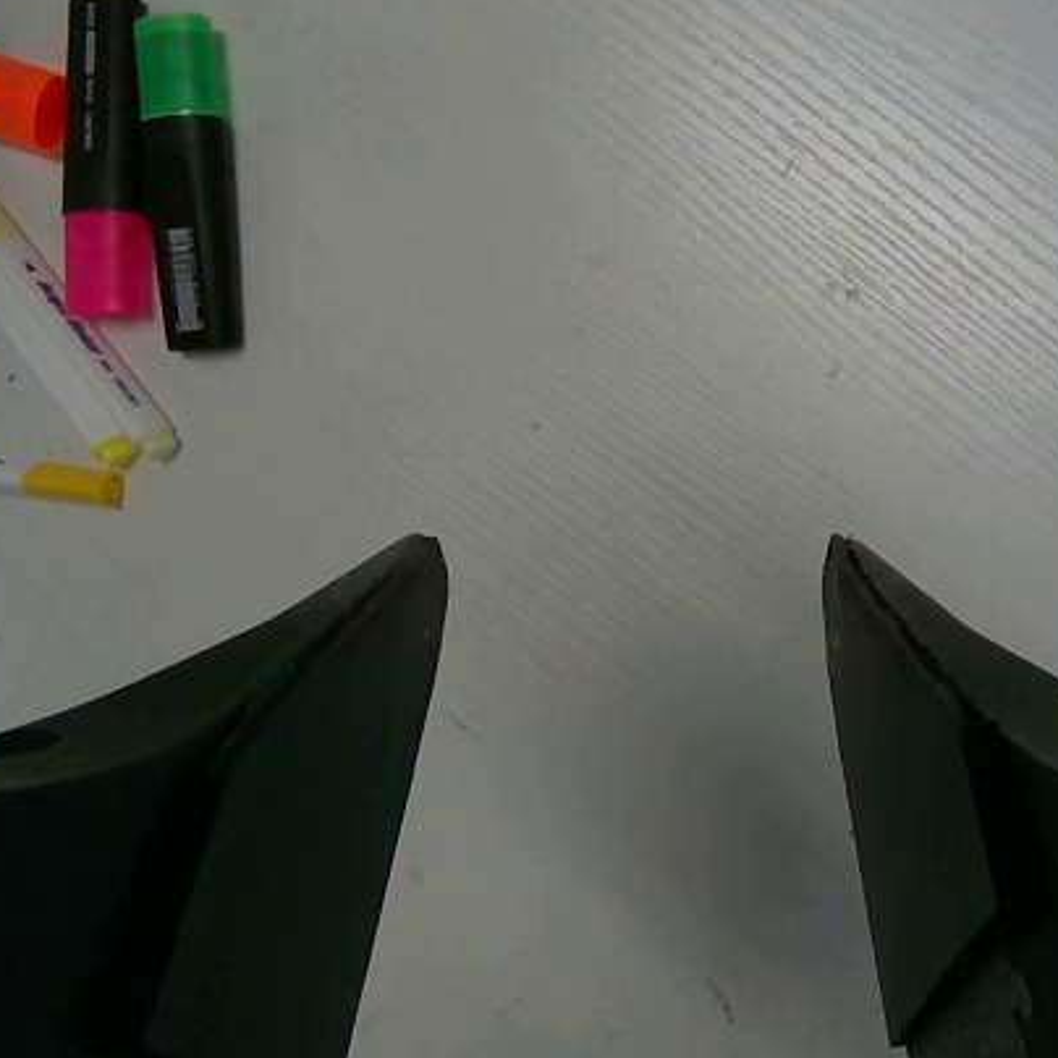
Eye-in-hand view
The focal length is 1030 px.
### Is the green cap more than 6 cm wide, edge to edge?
no

